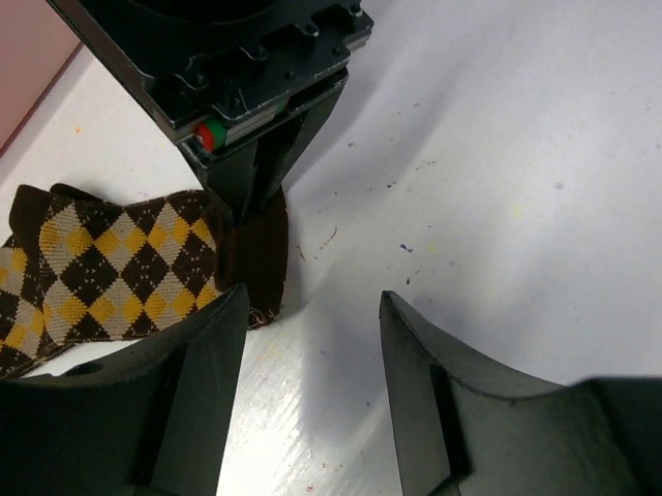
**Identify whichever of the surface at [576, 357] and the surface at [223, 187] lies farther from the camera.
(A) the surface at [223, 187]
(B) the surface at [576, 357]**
B

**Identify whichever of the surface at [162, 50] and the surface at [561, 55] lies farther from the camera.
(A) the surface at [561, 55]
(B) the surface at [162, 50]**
A

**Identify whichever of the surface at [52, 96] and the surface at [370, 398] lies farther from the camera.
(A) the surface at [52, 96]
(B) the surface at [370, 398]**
A

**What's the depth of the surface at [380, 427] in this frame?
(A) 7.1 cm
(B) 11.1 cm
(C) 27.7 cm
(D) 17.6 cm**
D

